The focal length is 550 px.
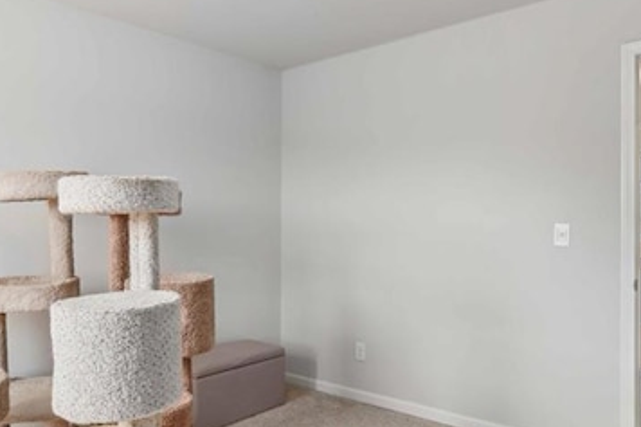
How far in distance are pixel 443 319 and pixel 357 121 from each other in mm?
1310

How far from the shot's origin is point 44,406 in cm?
205

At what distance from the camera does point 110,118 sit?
2.85m

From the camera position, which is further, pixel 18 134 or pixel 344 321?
pixel 344 321

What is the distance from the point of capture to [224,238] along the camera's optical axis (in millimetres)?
3431

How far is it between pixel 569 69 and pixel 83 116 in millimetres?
2364

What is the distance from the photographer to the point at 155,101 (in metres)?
3.07

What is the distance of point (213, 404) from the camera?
115 inches

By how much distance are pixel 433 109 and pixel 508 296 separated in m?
1.10

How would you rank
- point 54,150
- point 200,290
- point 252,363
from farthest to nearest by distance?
point 252,363 → point 54,150 → point 200,290

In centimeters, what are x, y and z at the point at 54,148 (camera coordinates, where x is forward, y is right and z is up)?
(261, -128, 31)

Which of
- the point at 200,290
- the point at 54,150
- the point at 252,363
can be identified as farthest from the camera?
the point at 252,363

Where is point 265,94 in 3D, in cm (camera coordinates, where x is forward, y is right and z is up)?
(376, -38, 80)

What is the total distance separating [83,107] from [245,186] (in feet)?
3.83

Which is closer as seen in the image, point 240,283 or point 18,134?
point 18,134

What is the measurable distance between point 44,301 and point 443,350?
6.85 ft

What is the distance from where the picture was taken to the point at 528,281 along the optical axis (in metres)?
2.80

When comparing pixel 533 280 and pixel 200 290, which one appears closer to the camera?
pixel 200 290

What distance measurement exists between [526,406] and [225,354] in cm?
164

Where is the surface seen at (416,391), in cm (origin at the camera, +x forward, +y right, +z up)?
(319, 55, -104)

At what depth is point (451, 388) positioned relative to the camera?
3052 millimetres

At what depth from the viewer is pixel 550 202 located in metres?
2.75

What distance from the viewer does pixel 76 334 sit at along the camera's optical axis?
1394 mm
